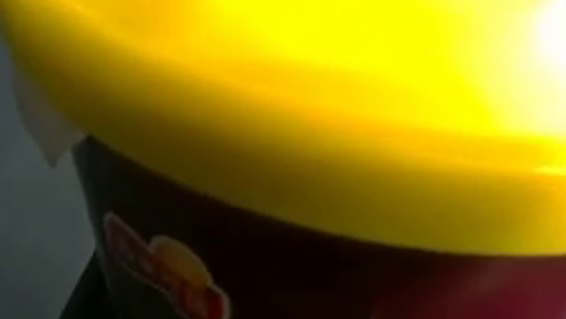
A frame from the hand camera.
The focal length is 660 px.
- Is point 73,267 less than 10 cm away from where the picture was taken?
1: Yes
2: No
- 2
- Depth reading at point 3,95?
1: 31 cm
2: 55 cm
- 1
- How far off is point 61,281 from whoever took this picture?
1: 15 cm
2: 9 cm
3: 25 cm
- 3
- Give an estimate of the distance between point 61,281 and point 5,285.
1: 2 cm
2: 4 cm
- 1
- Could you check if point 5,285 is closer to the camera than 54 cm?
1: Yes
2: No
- 1
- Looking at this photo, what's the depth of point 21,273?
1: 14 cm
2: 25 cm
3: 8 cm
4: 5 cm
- 2
